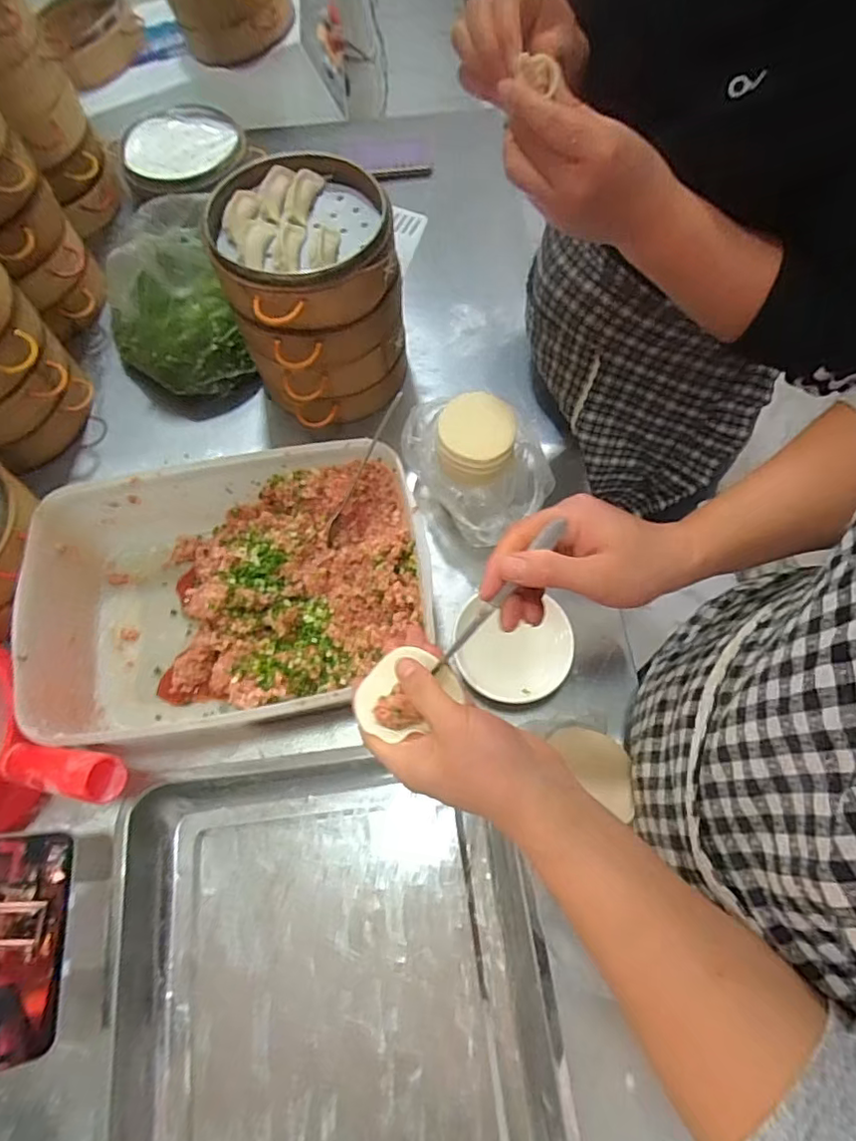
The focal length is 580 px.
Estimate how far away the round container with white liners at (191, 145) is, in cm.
80.8
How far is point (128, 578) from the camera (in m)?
0.515
